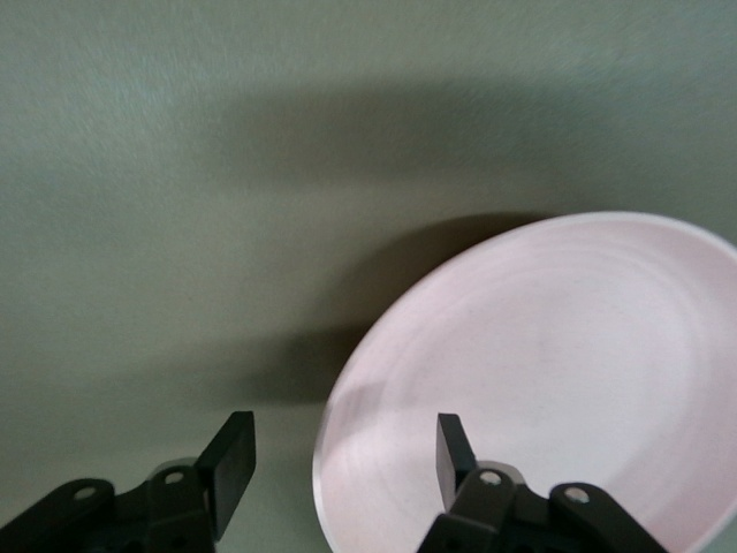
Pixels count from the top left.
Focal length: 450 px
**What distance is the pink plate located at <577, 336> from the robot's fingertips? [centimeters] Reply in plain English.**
The pink plate located at <577, 336> sits 11.2 cm from the gripper's fingertips.

